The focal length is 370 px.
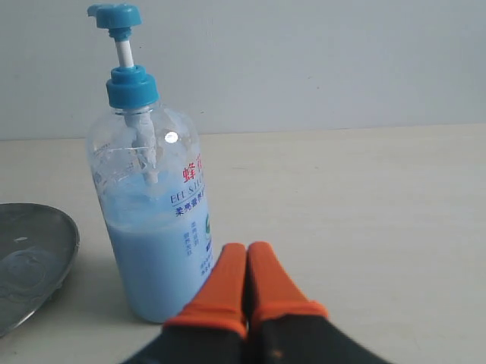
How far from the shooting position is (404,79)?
2.108 feet

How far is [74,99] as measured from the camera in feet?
2.264

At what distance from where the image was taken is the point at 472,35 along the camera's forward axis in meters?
0.599

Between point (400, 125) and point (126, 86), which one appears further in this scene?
point (400, 125)

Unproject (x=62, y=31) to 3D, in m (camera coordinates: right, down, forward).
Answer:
(-0.298, -0.225, 0.629)

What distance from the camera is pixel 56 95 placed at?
0.687 meters

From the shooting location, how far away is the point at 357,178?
0.540 metres

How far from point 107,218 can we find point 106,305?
0.117 meters

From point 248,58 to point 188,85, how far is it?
0.383ft

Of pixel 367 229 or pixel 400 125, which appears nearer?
pixel 367 229

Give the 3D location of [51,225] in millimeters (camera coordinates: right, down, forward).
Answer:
(-232, 72, 461)

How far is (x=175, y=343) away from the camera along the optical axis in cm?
6.7

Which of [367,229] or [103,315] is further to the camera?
[367,229]

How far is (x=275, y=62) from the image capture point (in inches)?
25.08

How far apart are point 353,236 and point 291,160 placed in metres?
0.198

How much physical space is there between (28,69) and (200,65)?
0.999ft

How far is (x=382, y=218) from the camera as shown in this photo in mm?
456
